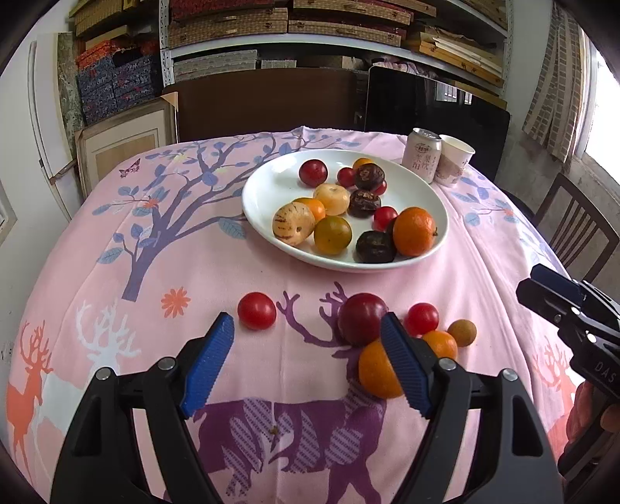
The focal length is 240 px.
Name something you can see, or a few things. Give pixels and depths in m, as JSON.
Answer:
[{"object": "paper cup", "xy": [454, 160], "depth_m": 0.332}, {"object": "drink can", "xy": [421, 154], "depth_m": 0.334}, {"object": "small brown fruit", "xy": [462, 332], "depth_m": 0.165}, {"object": "white plate", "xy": [271, 182], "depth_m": 0.316}, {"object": "red tomato", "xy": [257, 311], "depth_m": 0.173}, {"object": "dark red plum", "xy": [360, 319], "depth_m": 0.164}]

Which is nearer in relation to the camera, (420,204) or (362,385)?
(362,385)

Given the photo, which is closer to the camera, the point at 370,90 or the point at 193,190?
the point at 193,190

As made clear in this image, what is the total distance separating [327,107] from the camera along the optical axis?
3.072 feet

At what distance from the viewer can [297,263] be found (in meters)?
0.237

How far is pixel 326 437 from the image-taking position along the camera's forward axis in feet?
0.427

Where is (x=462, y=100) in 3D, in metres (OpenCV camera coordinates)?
(0.791, -0.784, 0.817)

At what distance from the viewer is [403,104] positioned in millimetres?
857

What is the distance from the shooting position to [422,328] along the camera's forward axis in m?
0.171

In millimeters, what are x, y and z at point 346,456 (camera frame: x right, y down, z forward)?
(28, 139, 120)

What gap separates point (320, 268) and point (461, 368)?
0.176m

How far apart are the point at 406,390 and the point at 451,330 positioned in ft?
0.428

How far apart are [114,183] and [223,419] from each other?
0.480 m

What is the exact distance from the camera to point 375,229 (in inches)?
10.59

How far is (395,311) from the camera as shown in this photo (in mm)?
203

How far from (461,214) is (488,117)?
117.4 centimetres

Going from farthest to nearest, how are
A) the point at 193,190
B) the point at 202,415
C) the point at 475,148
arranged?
the point at 475,148, the point at 193,190, the point at 202,415

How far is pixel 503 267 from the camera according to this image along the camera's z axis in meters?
0.240
